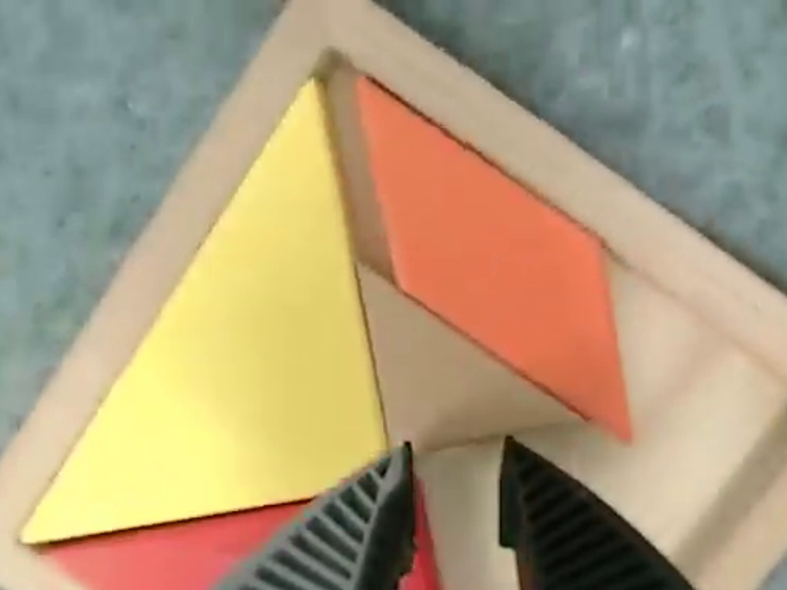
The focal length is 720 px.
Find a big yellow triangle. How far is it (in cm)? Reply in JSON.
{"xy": [237, 393], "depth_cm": 11.9}
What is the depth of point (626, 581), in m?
0.091
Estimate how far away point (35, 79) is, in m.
0.118
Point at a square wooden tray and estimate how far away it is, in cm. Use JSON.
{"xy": [743, 316], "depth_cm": 11.3}
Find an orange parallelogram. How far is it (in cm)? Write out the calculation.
Position in the image: (491, 262)
Edges: (448, 322), (536, 197)
Span in the image = sqrt((536 - 448)^2 + (322 - 197)^2) = 153 px
True span ≈ 2.4 cm
Distance = focal length * true span / span in the image = 720 * 2.4 / 153 = 11.3 cm
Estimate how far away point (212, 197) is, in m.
0.114
